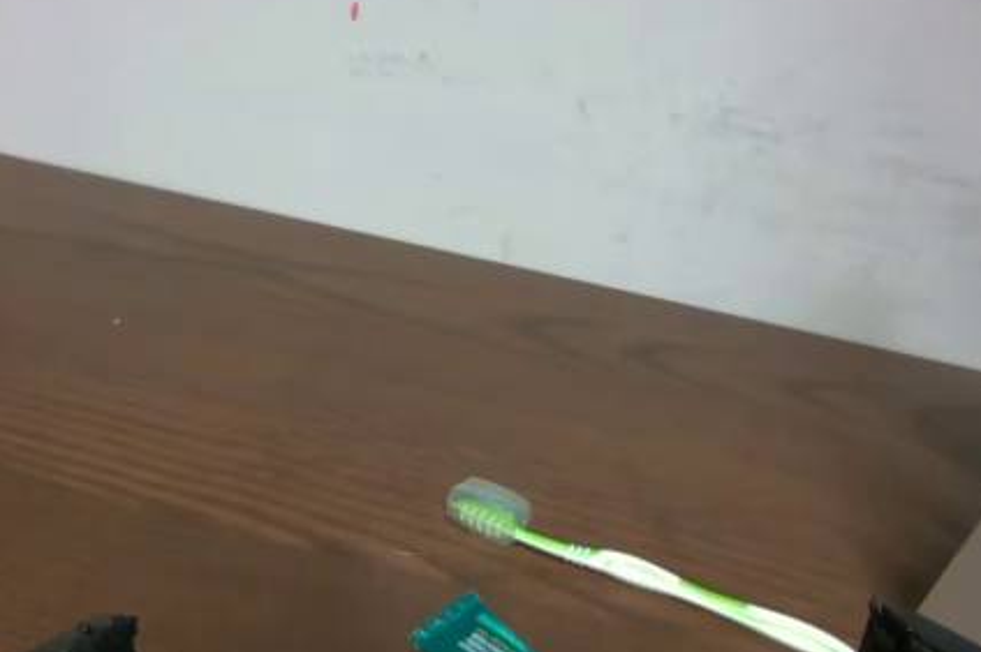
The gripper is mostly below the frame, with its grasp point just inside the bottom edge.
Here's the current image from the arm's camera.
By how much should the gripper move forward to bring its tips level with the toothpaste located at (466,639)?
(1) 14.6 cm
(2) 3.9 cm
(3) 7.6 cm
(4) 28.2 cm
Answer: 1
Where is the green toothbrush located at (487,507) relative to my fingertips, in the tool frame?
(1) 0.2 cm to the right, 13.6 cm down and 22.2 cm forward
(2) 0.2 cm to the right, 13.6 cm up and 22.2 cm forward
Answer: 1
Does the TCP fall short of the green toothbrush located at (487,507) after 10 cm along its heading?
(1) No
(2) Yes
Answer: 2
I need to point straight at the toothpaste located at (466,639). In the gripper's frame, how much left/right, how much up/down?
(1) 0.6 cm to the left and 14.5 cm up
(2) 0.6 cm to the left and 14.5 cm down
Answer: 2
